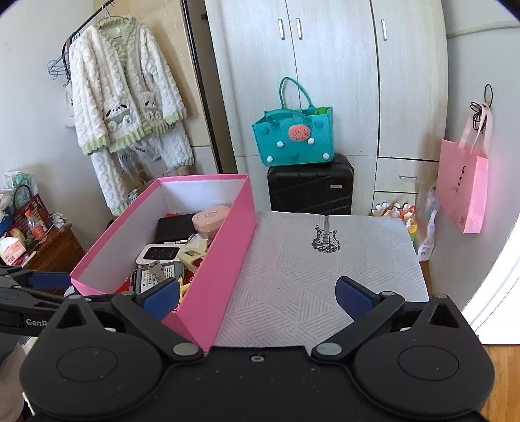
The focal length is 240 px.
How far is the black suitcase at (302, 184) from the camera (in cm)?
98.0
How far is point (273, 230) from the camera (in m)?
0.461
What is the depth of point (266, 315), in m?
0.318
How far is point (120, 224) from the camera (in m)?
0.377
